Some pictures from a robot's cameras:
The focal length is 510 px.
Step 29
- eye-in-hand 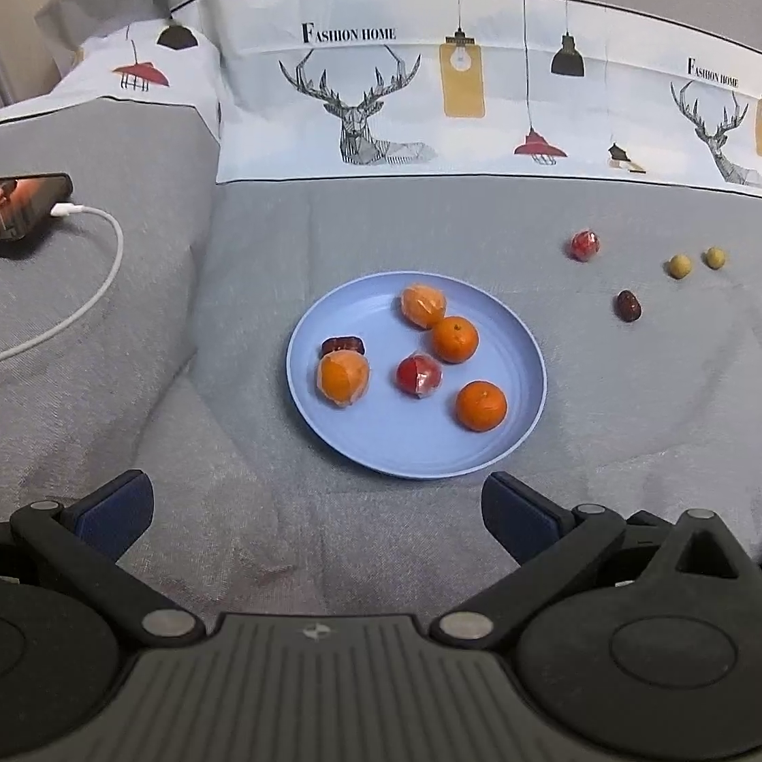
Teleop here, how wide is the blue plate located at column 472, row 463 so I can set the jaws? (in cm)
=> 19.5 cm
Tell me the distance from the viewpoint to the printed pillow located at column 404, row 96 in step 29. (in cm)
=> 61.3 cm
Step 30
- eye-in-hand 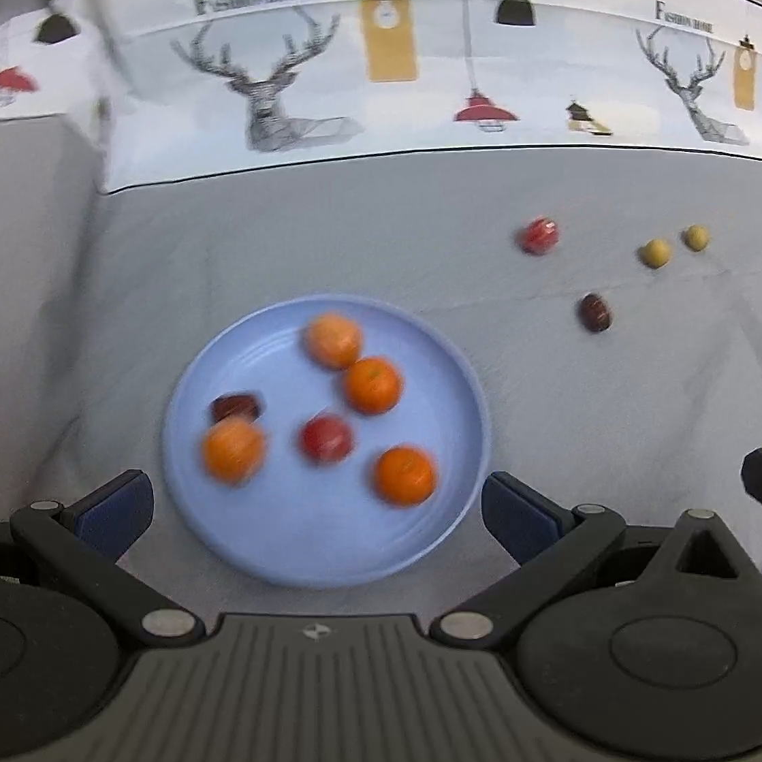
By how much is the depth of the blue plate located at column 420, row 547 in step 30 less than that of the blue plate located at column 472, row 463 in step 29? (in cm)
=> 7.1 cm
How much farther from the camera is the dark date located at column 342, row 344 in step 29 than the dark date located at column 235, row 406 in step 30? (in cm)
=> 7.5 cm
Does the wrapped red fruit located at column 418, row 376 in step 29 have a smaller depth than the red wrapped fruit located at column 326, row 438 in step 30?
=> Nope
